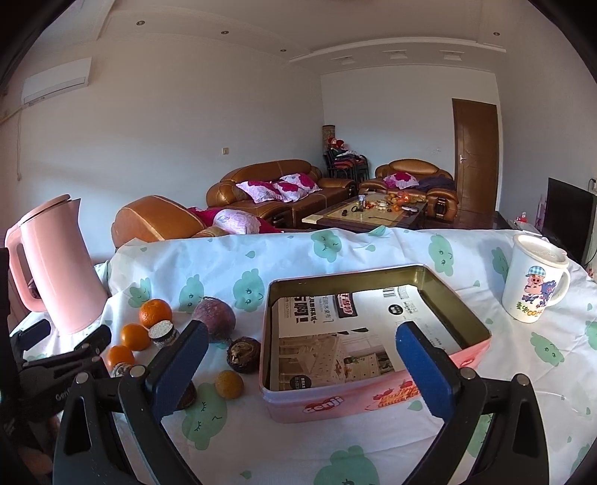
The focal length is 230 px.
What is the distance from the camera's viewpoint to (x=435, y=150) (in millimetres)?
3290

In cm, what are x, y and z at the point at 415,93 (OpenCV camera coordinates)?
(209.4, -300.5, 300.7)

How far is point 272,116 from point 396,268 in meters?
3.622

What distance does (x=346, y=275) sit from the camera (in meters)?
0.269

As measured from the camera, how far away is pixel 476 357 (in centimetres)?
13.9

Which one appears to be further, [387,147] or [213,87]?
[387,147]

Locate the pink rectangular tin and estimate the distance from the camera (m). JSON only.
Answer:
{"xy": [373, 402], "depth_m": 0.143}

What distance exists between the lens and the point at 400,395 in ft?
0.471

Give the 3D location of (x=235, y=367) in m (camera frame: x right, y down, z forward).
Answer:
(-0.062, 0.104, 0.192)

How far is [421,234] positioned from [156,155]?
251.8 centimetres

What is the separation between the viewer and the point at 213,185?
2519 millimetres

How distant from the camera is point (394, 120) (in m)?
3.457

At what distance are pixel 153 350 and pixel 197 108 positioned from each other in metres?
2.840

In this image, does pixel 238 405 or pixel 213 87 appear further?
pixel 213 87

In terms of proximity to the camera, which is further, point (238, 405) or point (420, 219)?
point (420, 219)

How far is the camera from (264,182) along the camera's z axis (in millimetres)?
2656

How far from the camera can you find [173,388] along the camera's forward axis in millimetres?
63

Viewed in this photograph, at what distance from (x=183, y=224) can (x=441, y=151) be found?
4.181 m
